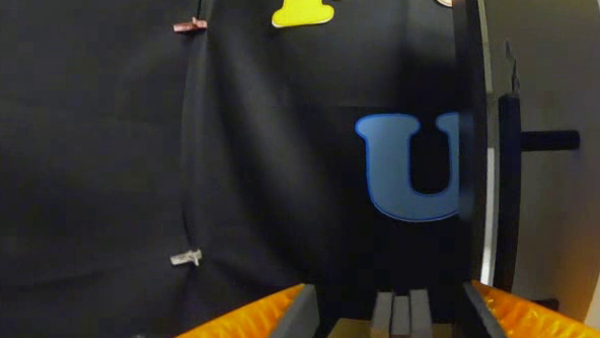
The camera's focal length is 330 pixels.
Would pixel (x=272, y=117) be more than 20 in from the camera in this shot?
Yes.

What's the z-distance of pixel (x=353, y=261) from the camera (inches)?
About 33.8 in.

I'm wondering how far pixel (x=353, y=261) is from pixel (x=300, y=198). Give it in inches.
About 9.6 in.

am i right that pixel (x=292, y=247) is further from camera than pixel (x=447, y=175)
Yes.

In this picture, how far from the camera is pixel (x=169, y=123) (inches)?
About 32.5 in.

